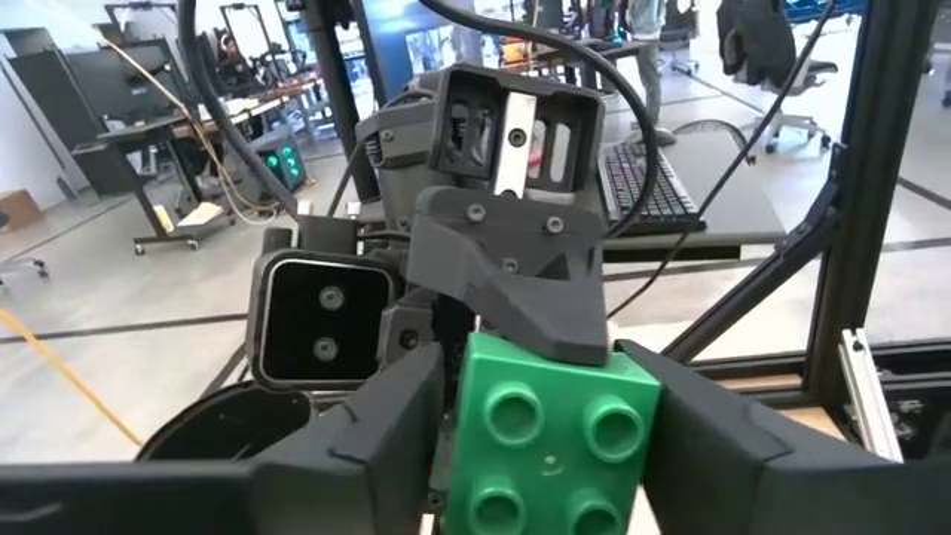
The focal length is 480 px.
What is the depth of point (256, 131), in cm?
453.9
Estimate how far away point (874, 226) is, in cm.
42.2
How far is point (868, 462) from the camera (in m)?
0.052
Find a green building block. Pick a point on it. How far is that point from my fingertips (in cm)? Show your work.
Where the fingertips would meet: pixel (523, 356), depth ≈ 11.0 cm
Green building block: pixel (553, 434), depth ≈ 8.2 cm
Ahead = object depth − fingertip depth = 8.2 − 11.0 = -2.8 cm
Right of the fingertips ≈ 0.3 cm
Down from the fingertips ≈ 0.9 cm
Total distance = √(ahead² + right² + down²) = √((-2.8)² + 0.3² + 0.9²) = 3.0 cm
